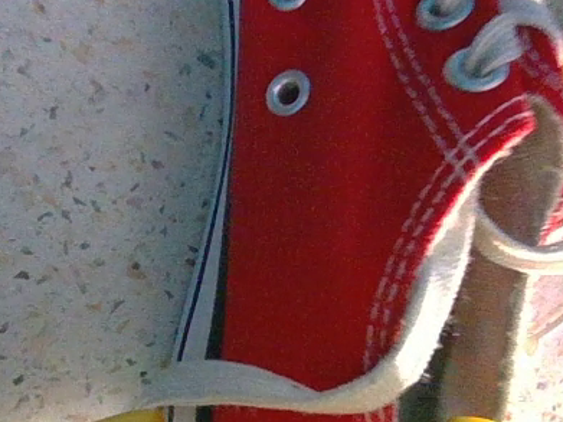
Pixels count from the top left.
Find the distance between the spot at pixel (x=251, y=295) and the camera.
Its depth is about 10.2 cm.

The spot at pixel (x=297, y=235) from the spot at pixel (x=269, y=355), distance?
Just about 2.1 cm.

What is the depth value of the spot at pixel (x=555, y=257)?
Maybe 9.7 cm.

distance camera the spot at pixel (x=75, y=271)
12.0 cm from the camera.

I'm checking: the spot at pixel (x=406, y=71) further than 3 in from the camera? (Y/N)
Y

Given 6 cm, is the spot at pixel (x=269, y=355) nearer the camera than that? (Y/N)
N

